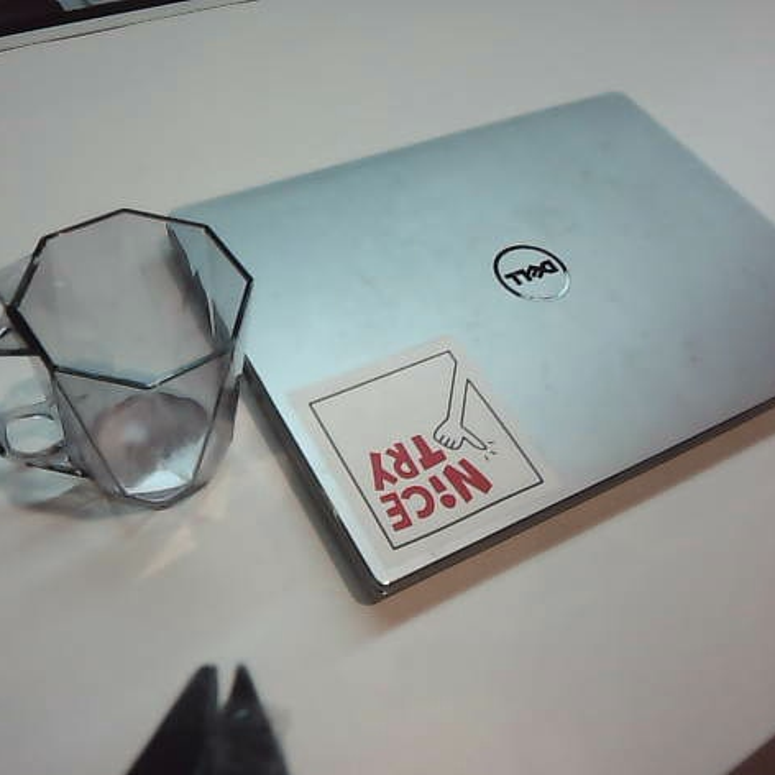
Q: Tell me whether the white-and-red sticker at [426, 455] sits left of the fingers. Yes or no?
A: No.
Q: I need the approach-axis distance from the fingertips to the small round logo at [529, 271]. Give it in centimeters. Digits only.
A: 31.2
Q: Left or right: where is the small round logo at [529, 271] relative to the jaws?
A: right
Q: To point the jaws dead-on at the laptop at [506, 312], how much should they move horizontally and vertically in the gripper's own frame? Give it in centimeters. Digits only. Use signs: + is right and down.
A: 11.2, 6.6
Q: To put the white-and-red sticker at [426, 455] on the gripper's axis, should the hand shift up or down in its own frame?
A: down
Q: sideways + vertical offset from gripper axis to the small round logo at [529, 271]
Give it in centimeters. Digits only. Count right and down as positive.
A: 12.9, 5.4
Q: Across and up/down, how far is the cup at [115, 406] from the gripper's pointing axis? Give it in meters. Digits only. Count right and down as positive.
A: -0.052, 0.043
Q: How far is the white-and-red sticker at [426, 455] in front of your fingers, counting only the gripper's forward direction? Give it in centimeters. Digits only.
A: 20.6
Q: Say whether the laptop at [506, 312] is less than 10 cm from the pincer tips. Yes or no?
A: No.
